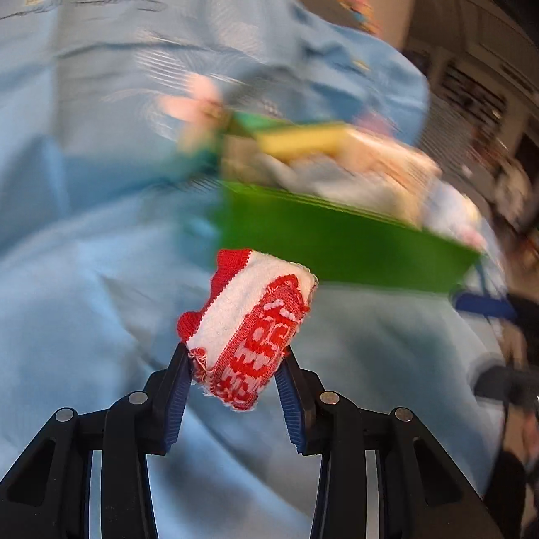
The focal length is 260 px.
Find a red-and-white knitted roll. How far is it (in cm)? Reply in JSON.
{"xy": [248, 327], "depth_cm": 10.1}
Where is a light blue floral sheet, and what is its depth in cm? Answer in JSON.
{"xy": [29, 290], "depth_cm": 16.2}
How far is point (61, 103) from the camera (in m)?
0.126
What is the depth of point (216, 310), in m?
0.109
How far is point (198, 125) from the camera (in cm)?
21.6
